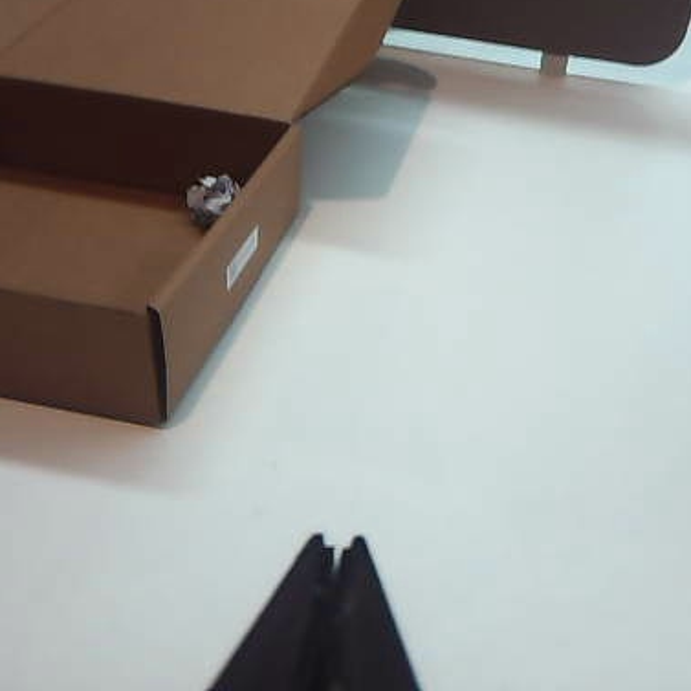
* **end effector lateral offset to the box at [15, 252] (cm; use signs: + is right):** -21.6
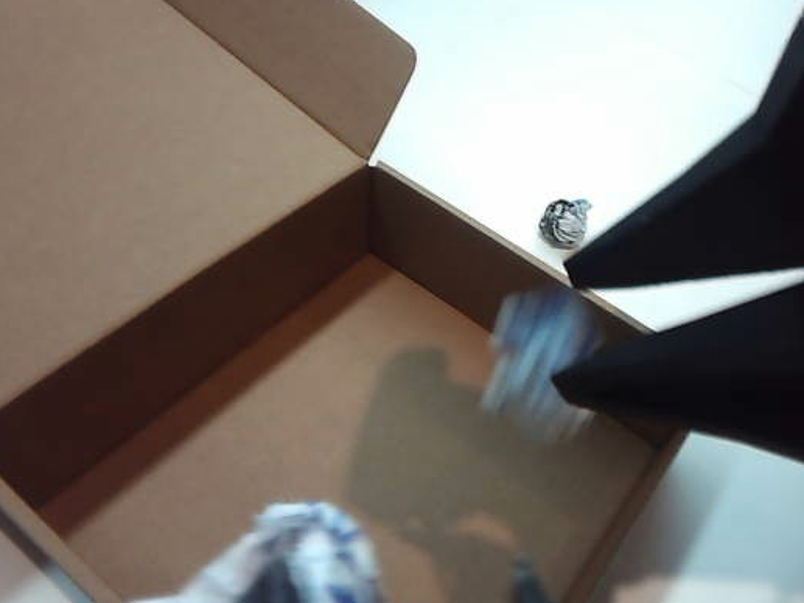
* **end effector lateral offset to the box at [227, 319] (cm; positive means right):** -9.9
